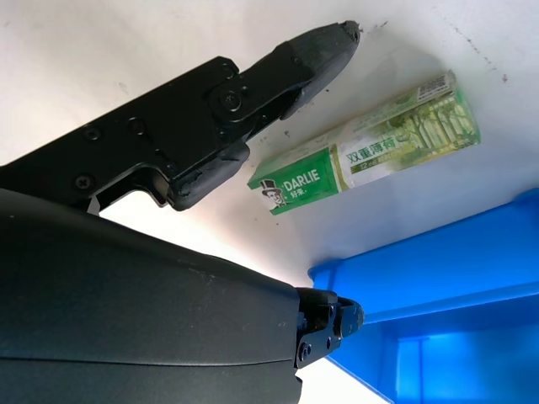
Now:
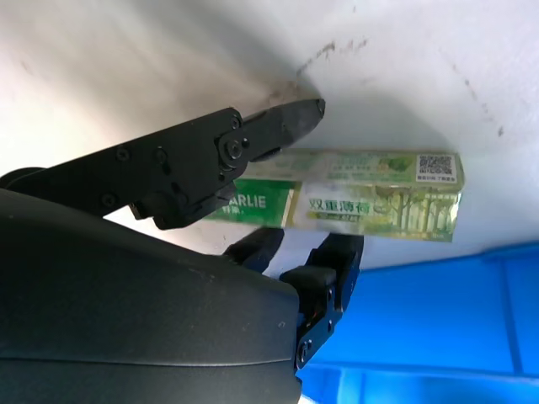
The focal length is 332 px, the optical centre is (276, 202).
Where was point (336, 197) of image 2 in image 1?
[365, 144]
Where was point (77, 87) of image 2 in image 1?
hidden
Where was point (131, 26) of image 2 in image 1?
[204, 40]
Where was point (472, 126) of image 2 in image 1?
[471, 79]
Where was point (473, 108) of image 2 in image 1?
[469, 63]
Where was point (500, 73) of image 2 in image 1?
[484, 31]
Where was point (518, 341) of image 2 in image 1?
out of view
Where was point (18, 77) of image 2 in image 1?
[116, 95]
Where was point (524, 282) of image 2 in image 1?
out of view
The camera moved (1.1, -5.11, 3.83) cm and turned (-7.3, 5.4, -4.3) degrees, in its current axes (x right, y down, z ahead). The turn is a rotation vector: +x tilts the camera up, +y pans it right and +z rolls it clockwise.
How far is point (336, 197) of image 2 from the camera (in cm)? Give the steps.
Same point in image 1: (365, 144)
Lens distortion: small
With the camera's turn undone = (365, 144) rotated by (7.3, -5.4, 4.3) degrees = (340, 107)
Shift in y = 107 − 197 = -90 px
Pixels from centre = 107 − 202 = -95 px
Depth = (focal length × move down − pixels from centre × move ahead) / shift = (332 × (-5.11) − (-95) × 3.83) / (-90) = (-1696.52 − (-363.85)) / (-90) = -1332.67 / (-90) = 14.8 cm
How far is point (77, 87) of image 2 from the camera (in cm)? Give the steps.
Same point in image 1: hidden, so can't triangulate
Estimated depth ≈ 18.6 cm
